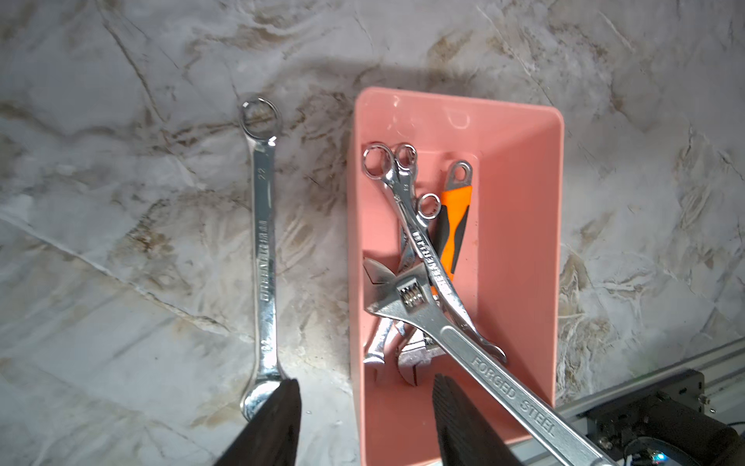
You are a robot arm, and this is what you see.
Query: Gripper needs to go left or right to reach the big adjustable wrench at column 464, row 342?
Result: right
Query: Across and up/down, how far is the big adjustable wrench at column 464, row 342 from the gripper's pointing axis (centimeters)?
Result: right 8 cm, down 8 cm
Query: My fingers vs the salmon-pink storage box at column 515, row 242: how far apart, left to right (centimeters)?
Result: right 13 cm
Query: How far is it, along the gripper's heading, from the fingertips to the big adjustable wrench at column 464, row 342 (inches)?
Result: about 4 in
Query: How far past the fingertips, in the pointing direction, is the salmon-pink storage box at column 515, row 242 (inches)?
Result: about 6 in
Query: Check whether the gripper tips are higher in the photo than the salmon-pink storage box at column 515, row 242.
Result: no
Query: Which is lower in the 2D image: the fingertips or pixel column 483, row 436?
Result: pixel column 483, row 436
